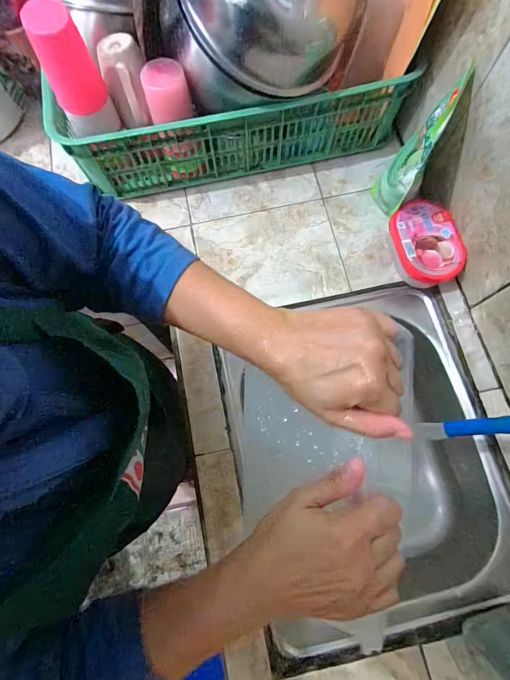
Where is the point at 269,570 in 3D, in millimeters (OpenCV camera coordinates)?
(10, 169, 240)

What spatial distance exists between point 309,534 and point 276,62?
57.4 centimetres

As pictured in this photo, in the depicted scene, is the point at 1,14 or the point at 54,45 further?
the point at 1,14

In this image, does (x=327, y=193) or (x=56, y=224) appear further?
(x=327, y=193)

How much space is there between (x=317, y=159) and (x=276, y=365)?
20.66 inches

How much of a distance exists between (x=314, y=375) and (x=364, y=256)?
0.404 m

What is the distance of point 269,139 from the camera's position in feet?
1.845

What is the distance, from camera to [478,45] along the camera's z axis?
0.431m

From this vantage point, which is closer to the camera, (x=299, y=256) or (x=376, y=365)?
(x=376, y=365)

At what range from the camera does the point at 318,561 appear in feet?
0.752

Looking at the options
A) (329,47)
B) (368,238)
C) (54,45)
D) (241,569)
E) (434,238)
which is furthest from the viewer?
(368,238)

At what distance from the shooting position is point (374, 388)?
0.224 m

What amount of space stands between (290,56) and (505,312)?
1.540 feet

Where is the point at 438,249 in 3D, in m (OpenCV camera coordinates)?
(0.296, -0.146, 0.529)

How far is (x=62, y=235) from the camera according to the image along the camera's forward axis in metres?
0.260

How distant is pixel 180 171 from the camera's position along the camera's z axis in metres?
0.594

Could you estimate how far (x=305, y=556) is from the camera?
0.765 feet

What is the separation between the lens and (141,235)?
0.298 m

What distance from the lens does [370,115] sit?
0.559 meters

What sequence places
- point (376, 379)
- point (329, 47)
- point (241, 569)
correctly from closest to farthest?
1. point (376, 379)
2. point (241, 569)
3. point (329, 47)

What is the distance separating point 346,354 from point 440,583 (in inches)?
18.32

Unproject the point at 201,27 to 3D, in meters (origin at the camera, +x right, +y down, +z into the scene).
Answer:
(-0.072, -0.423, 0.444)
